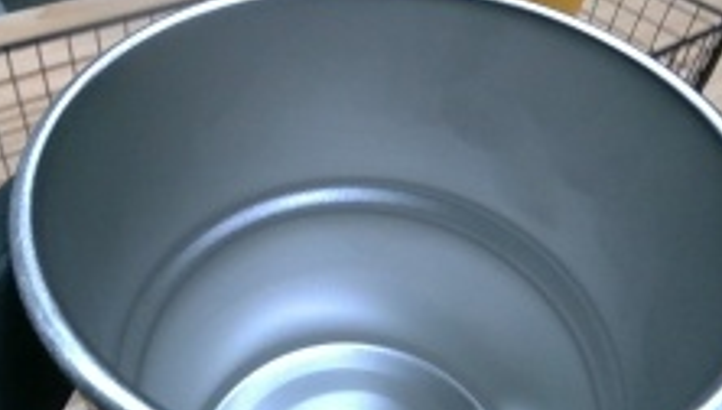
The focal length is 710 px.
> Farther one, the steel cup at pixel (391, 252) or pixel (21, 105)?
pixel (21, 105)
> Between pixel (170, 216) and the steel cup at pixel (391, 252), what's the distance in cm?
3.8 cm
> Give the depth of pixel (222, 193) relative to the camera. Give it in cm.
10.2 cm
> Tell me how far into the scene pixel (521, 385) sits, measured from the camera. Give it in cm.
10.9 cm
